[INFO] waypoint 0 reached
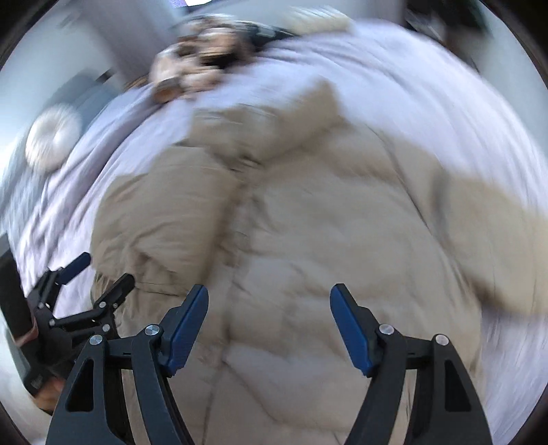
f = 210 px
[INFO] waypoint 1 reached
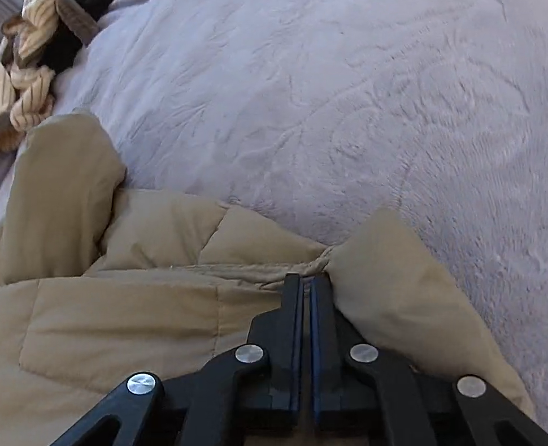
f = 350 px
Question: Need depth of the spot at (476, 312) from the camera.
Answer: ~7.9 cm

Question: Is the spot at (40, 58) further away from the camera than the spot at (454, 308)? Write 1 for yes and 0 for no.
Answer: 1

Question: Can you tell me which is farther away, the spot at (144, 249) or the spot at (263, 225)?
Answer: The spot at (144, 249)

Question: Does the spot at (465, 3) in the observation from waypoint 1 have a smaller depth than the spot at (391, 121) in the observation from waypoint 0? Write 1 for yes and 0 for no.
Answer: 1

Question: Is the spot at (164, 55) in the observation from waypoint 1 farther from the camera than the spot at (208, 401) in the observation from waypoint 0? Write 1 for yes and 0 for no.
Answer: 1

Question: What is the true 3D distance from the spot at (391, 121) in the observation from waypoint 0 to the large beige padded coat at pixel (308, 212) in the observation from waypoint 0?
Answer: ~24.0 cm

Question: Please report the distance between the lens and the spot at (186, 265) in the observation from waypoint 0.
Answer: ~21.0 cm

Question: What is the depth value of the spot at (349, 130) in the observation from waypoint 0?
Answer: ~23.9 cm

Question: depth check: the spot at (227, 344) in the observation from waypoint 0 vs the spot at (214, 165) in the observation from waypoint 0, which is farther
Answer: The spot at (214, 165) in the observation from waypoint 0

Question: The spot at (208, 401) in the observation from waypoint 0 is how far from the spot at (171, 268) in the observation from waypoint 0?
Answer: ~14.3 cm

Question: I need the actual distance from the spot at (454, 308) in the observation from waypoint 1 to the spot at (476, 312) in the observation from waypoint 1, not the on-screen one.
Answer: ~0.7 cm

